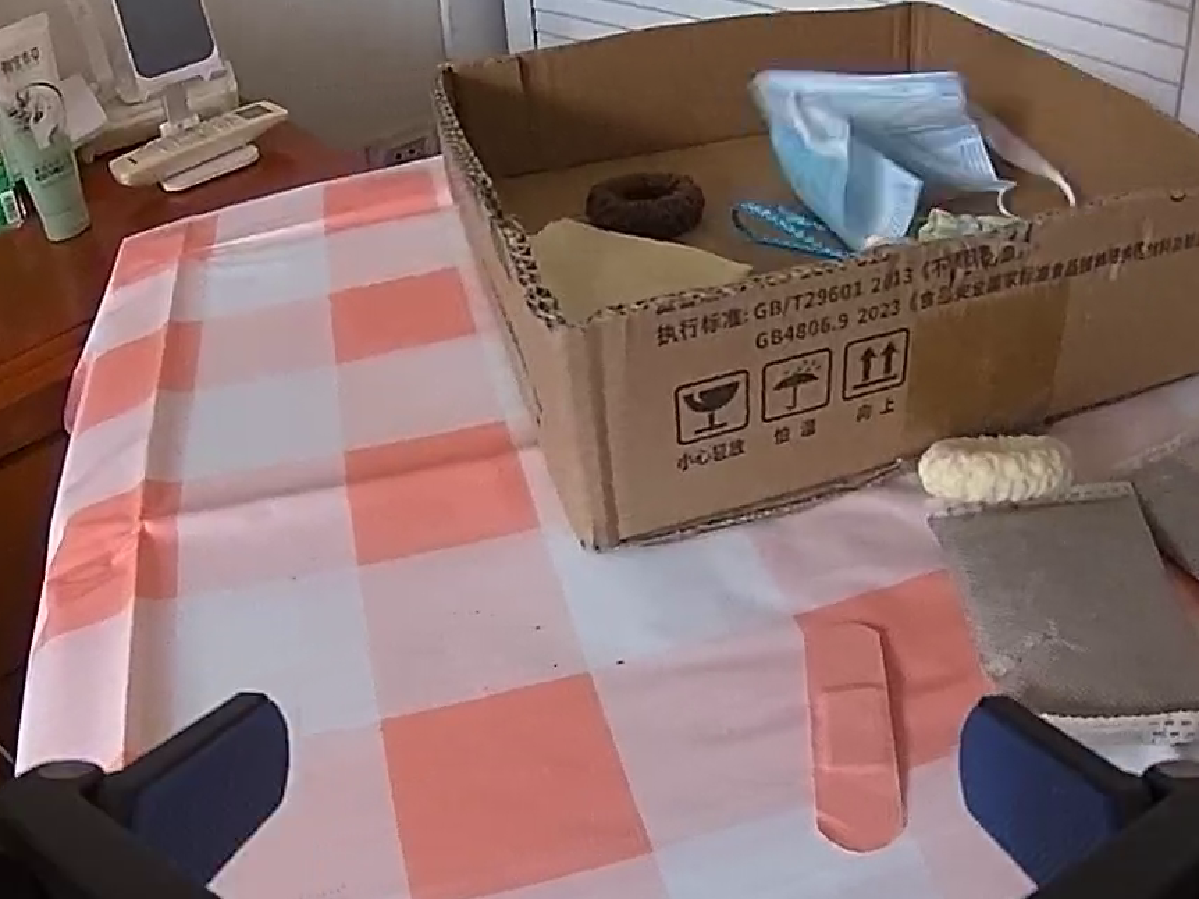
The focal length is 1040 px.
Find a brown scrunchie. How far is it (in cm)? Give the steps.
Location: (654, 205)
Endpoints: (586, 206), (704, 206)
Span in the image = 704 − 586 = 118 px
Actual span ≈ 4.6 cm
Depth = focal length × actual span / span in the image = 1040 × 4.6 / 118 = 40.5 cm
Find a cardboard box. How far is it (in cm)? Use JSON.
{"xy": [778, 387], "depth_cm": 26.4}
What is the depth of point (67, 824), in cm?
7.7
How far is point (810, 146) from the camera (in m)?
0.361
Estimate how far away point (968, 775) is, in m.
0.126
